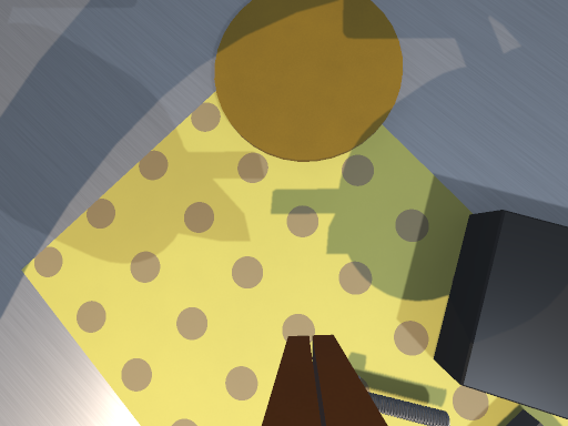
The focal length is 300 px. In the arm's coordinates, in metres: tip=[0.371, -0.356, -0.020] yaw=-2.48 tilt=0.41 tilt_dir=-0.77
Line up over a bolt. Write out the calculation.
Bolt: at (411, 411)
Spot straight below the gripper: (309, 308)
Gap right in the image ≈ 0.045 m
Gap up in the image ≈ -0.045 m
Image right, in the arm's axes = (cos(yaw), sin(yaw)) = (cos(-2.48), sin(-2.48)) = (-0.789, -0.614)
Image up, in the arm's axes = (-sin(yaw), cos(yaw)) = (0.614, -0.789)
Move = gap right × image right + gap up × image up = 0.045 × (-0.789, -0.614) + (-0.045) × (0.614, -0.789) = (-0.063, 0.008) m
Goal = tip + move = (0.371, -0.356) + (-0.063, 0.008) = (0.308, -0.348) m
Distance to move = √((-0.063)² + 0.008²) = 0.064 m
Lined up before the move (within 0.02 m)? 0.064 ≥ 0.02, so no
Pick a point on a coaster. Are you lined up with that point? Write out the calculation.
Coaster: at (308, 75)
Spot straight below the gripper: (309, 308)
Gap right in the image ≈ 0.004 m
Gap up in the image ≈ 0.126 m
Image right, in the arm's axes = (cos(yaw), sin(yaw)) = (cos(-2.48), sin(-2.48)) = (-0.789, -0.614)
Image up, in the arm's axes = (-sin(yaw), cos(yaw)) = (0.614, -0.789)
Move = gap right × image right + gap up × image up = 0.004 × (-0.789, -0.614) + 0.126 × (0.614, -0.789) = (0.074, -0.102) m
Goal = tip + move = (0.371, -0.356) + (0.074, -0.102) = (0.445, -0.458) m
Distance to move = √(0.074² + (-0.102)²) = 0.126 m
Lined up (within 0.02 m)? 0.126 ≥ 0.02, so no
